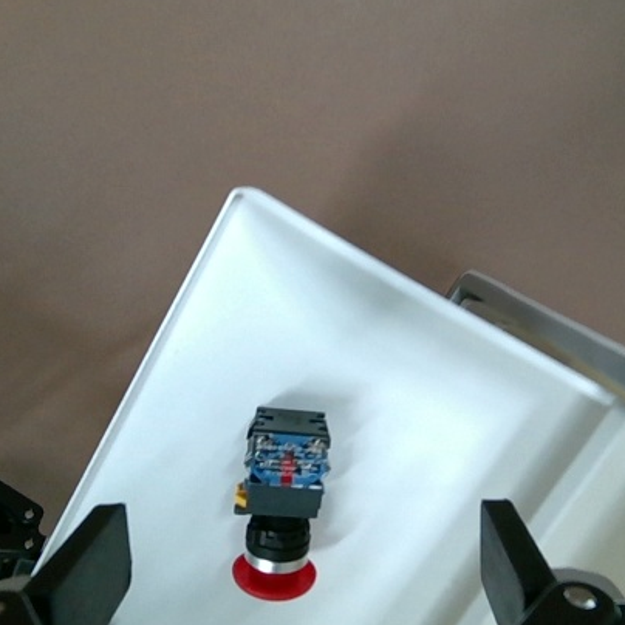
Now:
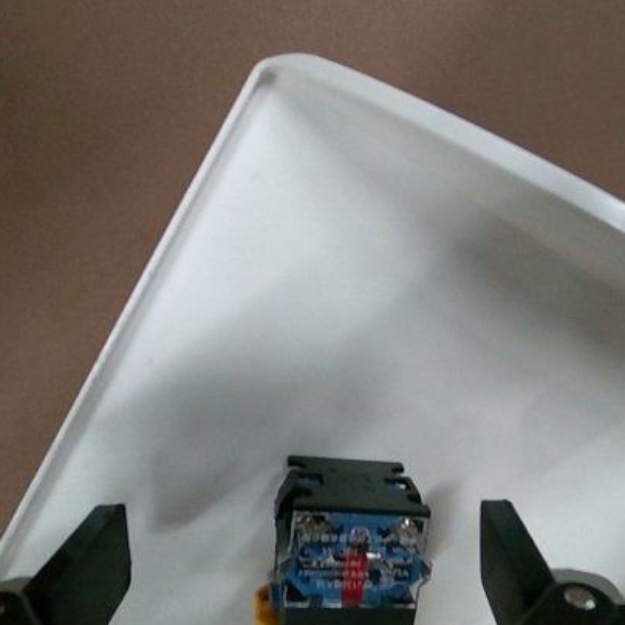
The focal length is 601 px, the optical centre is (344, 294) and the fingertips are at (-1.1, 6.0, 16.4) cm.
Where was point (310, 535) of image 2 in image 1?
[261, 446]
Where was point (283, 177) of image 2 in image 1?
[249, 255]
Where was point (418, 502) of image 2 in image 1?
[325, 430]
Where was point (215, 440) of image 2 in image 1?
[216, 399]
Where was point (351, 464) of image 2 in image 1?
[293, 412]
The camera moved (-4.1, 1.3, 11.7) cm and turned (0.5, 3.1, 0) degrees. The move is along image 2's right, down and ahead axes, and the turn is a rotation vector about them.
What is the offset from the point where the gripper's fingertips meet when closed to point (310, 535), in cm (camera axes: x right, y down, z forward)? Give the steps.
Same point in image 1: (261, 446)
Lens distortion: small
Corrected for the turn = (261, 446) rotated by (-0.5, -3.1, 0) degrees = (227, 453)
Parallax in x = 227 - 310 = -83 px
Pixels from centre = 227 - 344 = -117 px
Depth = (focal length · move right - pixels from centre · move ahead) / parallax = (601 · (-4.1) - (-117) · 11.7) / (-83) = (-2464.1 - (-1368.9)) / (-83) = -1095.2 / (-83) = 13.2 cm
Right of the camera = (x - centre x) · depth / focal length = (310 - 344) · 13.2 / 601 = -0.7 cm
Down from the camera = (y - centre y) · depth / focal length = (535 - 294) · 13.2 / 601 = 5.3 cm
From the fingertips = (right, down, depth) - fingertips = (-0.7, 5.3, 13.2) - (-1.1, 6.0, 16.4) = (0.4, -0.7, -3.2) cm
Is that point where the fingertips would close? maybe
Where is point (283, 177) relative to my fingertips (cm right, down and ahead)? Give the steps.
Same point in image 1: (249, 255)
Lens distortion: small
Corrected for the turn = (249, 255) rotated by (-0.5, -3.1, 0) degrees = (215, 260)
Parallax in y = 260 - 177 = 83 px
Pixels from centre = 260 - 294 = -34 px
Depth = (focal length · move down - pixels from centre · move ahead) / parallax = (601 · 1.3 - (-34) · 11.7) / 83 = (781.3 - (-397.8)) / 83 = 1179.1 / 83 = 14.2 cm
Right of the camera = (x - centre x) · depth / focal length = (283 - 344) · 14.2 / 601 = -1.4 cm
Down from the camera = (y - centre y) · depth / focal length = (177 - 294) · 14.2 / 601 = -2.8 cm
From the fingertips = (right, down, depth) - fingertips = (-1.4, -2.8, 14.2) - (-1.1, 6.0, 16.4) = (-0.3, -8.8, -2.2) cm
Is that point where the fingertips would close? no
